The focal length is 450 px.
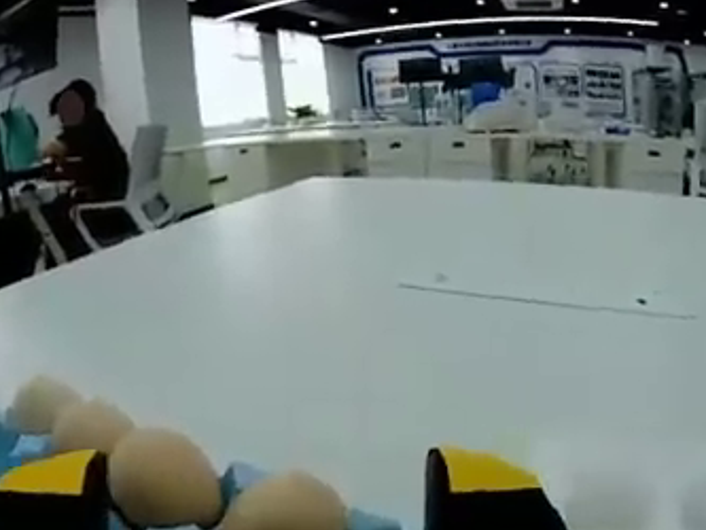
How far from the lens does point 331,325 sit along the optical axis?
0.36 meters

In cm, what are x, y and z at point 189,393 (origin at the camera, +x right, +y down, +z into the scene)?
(-10.4, 8.6, 27.1)

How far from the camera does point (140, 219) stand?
186.1 centimetres

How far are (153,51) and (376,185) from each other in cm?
386.5

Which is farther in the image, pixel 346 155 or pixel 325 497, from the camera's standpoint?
pixel 346 155

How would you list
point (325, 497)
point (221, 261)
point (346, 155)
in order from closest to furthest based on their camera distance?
1. point (325, 497)
2. point (221, 261)
3. point (346, 155)

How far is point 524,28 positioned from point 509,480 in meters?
7.20

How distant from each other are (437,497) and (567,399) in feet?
0.64

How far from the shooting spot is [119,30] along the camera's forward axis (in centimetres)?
356.1

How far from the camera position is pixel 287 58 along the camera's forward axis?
559.4cm

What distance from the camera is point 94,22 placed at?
409.5cm

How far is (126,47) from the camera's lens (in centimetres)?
360.5

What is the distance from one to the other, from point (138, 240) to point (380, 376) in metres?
0.52

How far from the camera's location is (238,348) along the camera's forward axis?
32.9cm

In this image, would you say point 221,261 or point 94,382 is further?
point 221,261

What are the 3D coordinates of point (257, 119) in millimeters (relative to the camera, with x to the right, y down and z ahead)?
(-1259, -1986, 5785)

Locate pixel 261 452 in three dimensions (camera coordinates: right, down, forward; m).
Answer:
(-0.045, 0.100, 0.220)

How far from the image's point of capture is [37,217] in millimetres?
1664

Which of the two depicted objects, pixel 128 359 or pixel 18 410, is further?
pixel 128 359

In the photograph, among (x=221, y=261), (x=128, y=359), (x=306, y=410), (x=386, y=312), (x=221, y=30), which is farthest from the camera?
(x=221, y=30)

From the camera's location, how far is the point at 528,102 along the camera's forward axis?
270.9cm

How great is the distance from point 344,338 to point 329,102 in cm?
613.8

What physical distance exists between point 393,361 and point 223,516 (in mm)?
183
